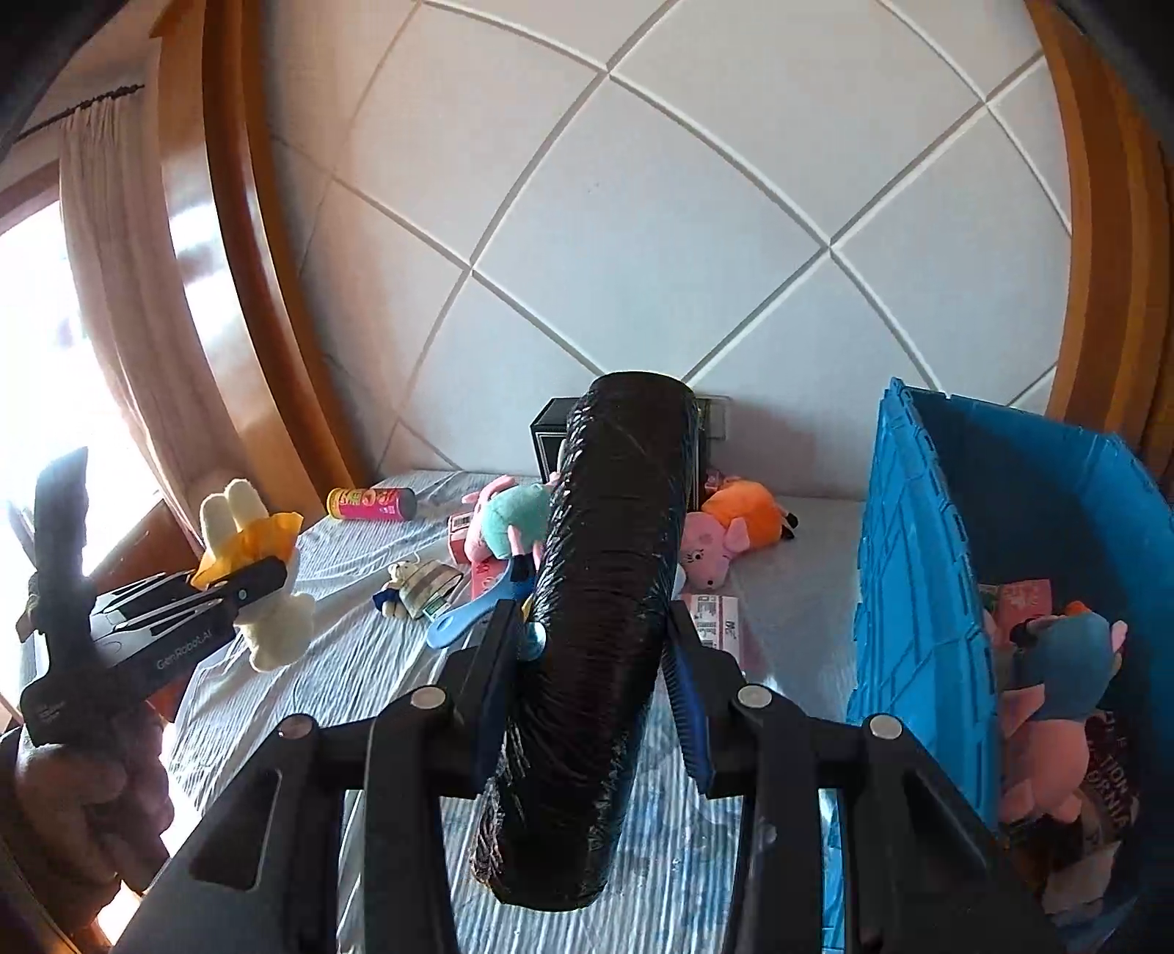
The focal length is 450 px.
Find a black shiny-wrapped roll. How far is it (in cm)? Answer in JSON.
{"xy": [556, 803], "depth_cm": 8.5}
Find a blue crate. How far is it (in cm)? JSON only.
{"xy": [960, 481], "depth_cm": 44.2}
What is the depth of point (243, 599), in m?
0.175
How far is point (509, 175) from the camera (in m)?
0.595
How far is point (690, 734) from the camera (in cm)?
7.9
